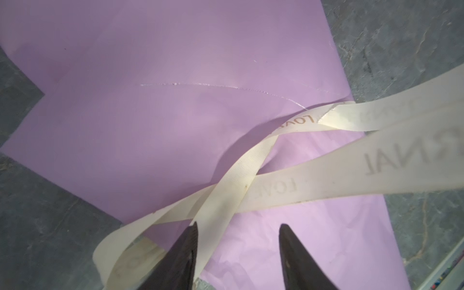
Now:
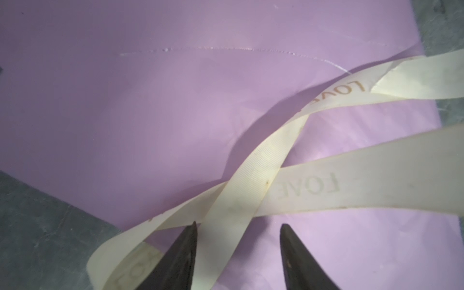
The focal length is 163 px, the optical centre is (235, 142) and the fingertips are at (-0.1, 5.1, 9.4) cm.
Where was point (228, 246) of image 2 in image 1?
[214, 237]
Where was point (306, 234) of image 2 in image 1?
[274, 227]
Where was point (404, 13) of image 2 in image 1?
[339, 73]
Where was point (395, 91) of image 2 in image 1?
[333, 124]
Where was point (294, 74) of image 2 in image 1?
[267, 107]
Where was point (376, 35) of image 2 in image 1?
[322, 85]
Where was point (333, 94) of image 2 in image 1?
[293, 123]
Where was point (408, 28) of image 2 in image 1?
[342, 82]
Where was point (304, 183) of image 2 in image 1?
[273, 186]
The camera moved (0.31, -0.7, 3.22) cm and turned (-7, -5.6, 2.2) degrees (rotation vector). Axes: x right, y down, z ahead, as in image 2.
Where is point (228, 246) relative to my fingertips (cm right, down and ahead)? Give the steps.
Match in image 1: (214, 237)
Lens distortion: small
Corrected for the turn = (214, 237) rotated by (7, 5.6, -2.2) degrees = (234, 212)
Disparity in y = 212 - 246 = -34 px
Pixels from centre = 212 - 142 = 70 px
Depth = (focal length * move down - pixels from centre * move ahead) / disparity = (163 * (-0.7) - 70 * 3.22) / (-34) = (-114.1 - 225.4) / (-34) = -339.5 / (-34) = 10.0 cm
Right of the camera ≈ -0.4 cm
Down from the camera ≈ 5.9 cm
From the fingertips = (right, down, depth) - fingertips = (-0.4, 5.9, 10.0) - (-0.1, 5.1, 9.4) = (-0.3, 0.8, 0.6) cm
Would closing now pinch that exact spot? maybe
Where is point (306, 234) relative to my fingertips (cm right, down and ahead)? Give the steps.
Match in image 1: (274, 227)
Lens distortion: small
Corrected for the turn = (274, 227) rotated by (7, 5.6, -2.2) degrees = (292, 203)
Disparity in y = 203 - 234 = -31 px
Pixels from centre = 203 - 142 = 61 px
Depth = (focal length * move down - pixels from centre * move ahead) / disparity = (163 * (-0.7) - 61 * 3.22) / (-31) = (-114.1 - 196.42) / (-31) = -310.52 / (-31) = 10.0 cm
Right of the camera ≈ 4.3 cm
Down from the camera ≈ 5.2 cm
From the fingertips = (right, down, depth) - fingertips = (4.3, 5.2, 10.0) - (-0.1, 5.1, 9.4) = (4.4, 0.1, 0.6) cm
Would closing now pinch that exact spot? maybe
